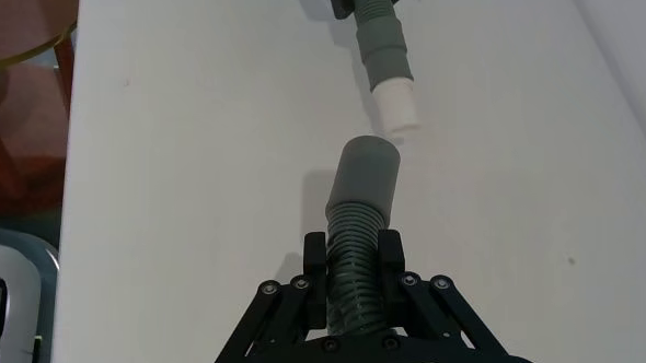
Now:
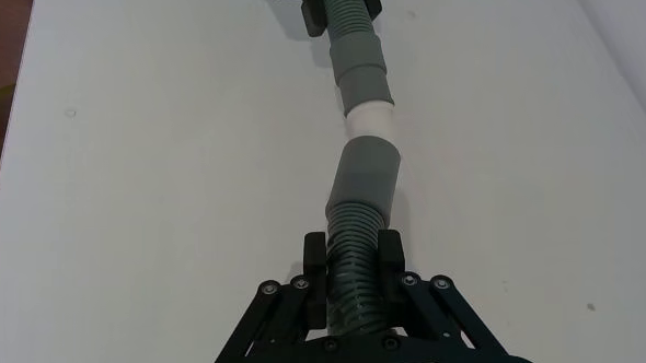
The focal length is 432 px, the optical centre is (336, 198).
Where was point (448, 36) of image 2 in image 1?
[452, 19]
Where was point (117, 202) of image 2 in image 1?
[170, 166]
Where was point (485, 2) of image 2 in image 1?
out of view
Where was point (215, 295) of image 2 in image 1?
[261, 245]
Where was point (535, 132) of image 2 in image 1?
[529, 108]
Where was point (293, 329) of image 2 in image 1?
on the gripper
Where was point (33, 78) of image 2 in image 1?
[83, 52]
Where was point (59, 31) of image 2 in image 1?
[102, 8]
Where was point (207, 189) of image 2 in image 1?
[248, 155]
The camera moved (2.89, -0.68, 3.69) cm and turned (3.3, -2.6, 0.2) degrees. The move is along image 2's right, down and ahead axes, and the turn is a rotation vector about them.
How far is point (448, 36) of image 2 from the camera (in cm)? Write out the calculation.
In image 1: (452, 19)
Lens distortion: small
With the camera's turn undone = (452, 19) rotated by (-3.3, 2.6, -0.2) degrees = (470, 45)
Parallax in x = 470 − 448 = 22 px
Pixels from centre = 470 − 336 = 134 px
Depth = (focal length × move right − pixels from centre × move ahead) / parallax = (432 × 2.89 − 134 × 3.69) / 22 = (1248.48 − 494.46) / 22 = 754.02 / 22 = 34.3 cm
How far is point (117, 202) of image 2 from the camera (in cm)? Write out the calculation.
In image 1: (170, 166)
Lens distortion: small
With the camera's turn undone = (170, 166) rotated by (-3.3, 2.6, -0.2) degrees = (192, 192)
Parallax in x = 192 − 117 = 75 px
Pixels from centre = 192 − 336 = -144 px
Depth = (focal length × move right − pixels from centre × move ahead) / parallax = (432 × 2.89 − (-144) × 3.69) / 75 = (1248.48 − (-531.36)) / 75 = 1779.84 / 75 = 23.7 cm
